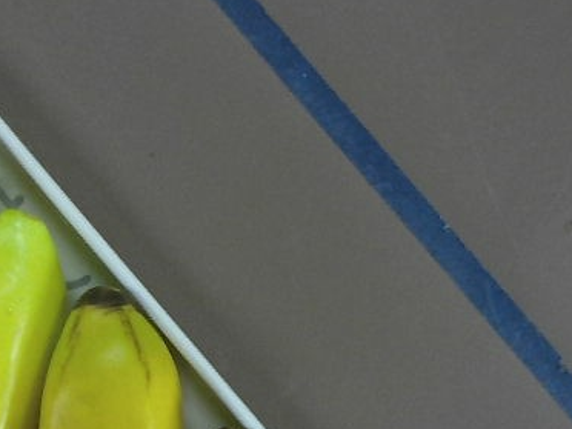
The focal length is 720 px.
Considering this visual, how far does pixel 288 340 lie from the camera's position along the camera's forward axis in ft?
0.68

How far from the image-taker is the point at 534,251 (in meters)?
0.21

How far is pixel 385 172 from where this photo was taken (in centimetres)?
21.0

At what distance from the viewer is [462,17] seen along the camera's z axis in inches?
8.38

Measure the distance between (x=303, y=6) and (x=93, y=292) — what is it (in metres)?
0.10

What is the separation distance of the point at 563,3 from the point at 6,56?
0.17 m

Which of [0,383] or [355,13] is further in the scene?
[355,13]

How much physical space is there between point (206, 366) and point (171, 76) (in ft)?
0.28

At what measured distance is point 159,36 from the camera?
0.21m

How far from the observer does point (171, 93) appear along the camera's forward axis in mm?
213

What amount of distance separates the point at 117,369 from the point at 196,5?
0.11 metres

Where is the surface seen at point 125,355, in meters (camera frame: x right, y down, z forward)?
(-0.039, 0.035, 0.180)

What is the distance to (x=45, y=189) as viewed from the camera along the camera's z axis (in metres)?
0.20

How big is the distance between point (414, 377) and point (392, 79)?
88mm

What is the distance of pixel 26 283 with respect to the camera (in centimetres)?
18.4

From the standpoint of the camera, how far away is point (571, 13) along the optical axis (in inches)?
8.36

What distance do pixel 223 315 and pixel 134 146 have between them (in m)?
0.06

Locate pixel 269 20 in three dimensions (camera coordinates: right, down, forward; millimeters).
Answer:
(-5, -58, 214)

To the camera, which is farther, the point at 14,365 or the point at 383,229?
the point at 383,229

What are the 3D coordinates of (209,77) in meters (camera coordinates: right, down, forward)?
(-0.022, -0.040, 0.213)
